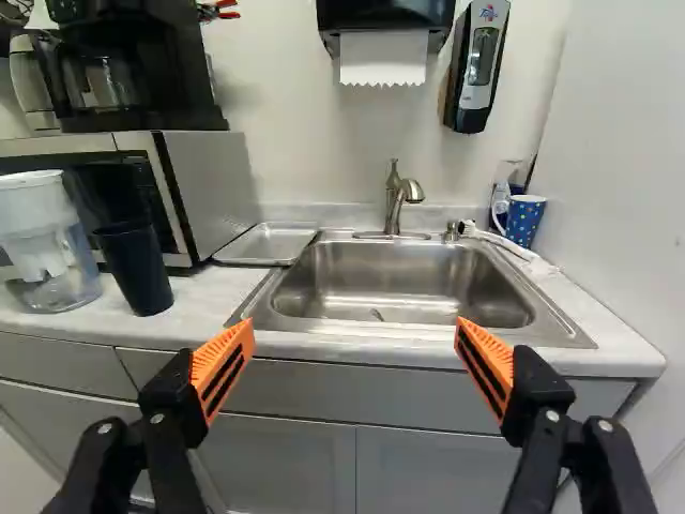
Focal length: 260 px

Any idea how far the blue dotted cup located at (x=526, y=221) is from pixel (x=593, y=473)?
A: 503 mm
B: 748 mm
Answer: B
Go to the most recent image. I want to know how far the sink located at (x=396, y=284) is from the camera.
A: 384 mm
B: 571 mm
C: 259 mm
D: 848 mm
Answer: D
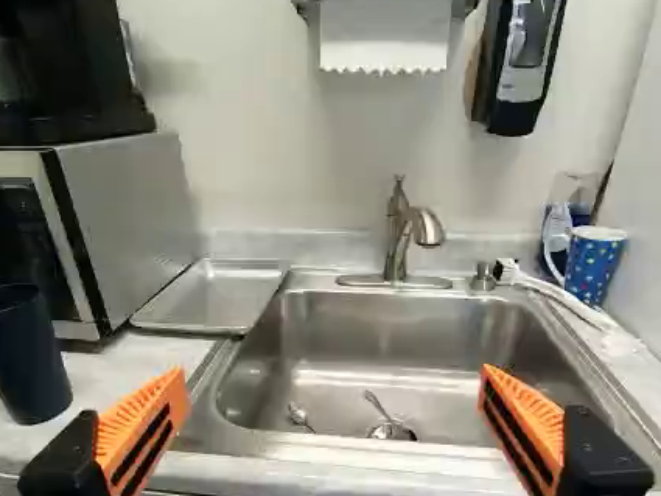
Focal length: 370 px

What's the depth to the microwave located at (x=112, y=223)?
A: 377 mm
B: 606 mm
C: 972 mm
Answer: B
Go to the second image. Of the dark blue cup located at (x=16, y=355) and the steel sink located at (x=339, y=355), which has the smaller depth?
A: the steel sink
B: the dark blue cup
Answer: B
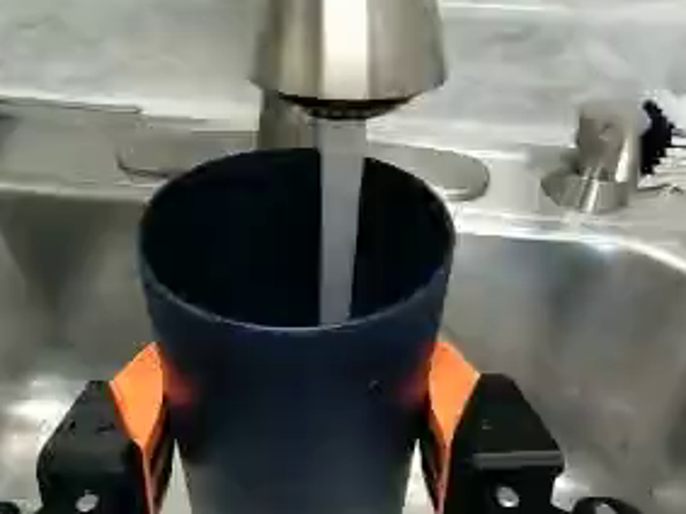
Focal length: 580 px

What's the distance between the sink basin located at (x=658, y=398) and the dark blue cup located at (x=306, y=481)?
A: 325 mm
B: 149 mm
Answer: A
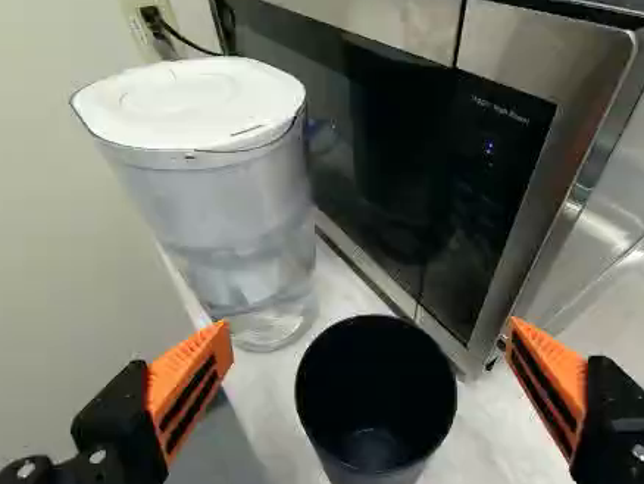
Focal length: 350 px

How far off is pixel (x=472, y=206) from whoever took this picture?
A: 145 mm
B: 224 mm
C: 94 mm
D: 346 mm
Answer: B
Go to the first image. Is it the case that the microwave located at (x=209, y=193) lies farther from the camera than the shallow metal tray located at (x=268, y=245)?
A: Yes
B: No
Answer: B
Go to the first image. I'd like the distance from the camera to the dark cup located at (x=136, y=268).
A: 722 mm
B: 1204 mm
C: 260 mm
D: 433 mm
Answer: D
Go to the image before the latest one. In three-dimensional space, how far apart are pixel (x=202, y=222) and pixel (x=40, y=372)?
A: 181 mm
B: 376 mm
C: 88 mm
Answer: B
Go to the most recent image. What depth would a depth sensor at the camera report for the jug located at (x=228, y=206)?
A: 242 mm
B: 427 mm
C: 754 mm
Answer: A
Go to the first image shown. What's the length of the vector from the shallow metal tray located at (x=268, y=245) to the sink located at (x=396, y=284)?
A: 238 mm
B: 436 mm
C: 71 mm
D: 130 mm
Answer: B
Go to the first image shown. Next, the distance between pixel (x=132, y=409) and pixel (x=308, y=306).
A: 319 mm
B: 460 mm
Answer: B
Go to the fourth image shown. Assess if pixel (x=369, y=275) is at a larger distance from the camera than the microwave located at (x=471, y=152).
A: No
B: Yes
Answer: B
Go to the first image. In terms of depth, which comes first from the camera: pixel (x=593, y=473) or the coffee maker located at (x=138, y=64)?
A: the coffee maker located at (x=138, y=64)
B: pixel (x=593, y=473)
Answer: B
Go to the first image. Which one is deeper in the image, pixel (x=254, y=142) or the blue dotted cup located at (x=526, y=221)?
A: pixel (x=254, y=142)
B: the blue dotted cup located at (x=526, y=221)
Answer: A
